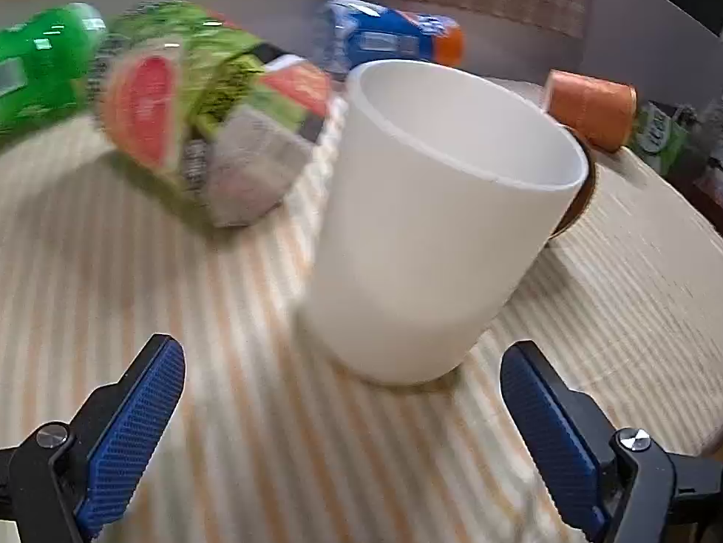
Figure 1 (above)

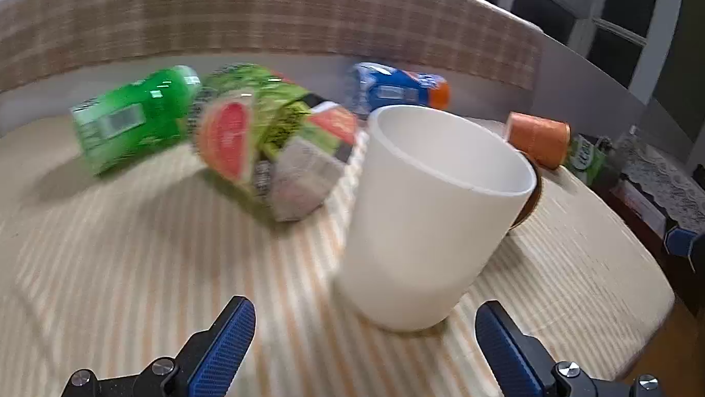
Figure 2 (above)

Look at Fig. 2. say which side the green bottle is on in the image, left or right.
left
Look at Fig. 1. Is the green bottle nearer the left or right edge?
left
